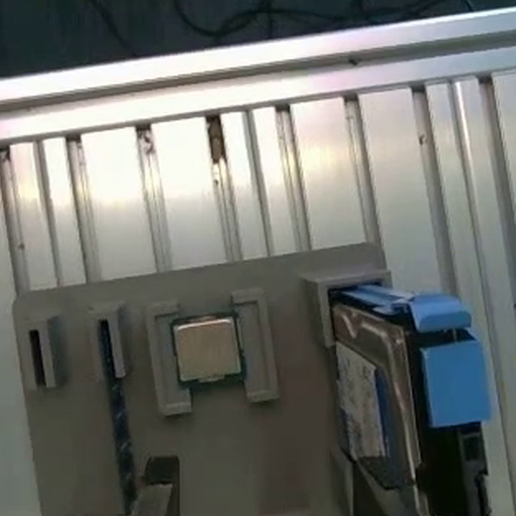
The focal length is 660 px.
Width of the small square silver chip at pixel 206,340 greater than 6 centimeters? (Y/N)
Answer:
N
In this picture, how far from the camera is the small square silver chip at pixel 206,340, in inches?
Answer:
~13.7 inches
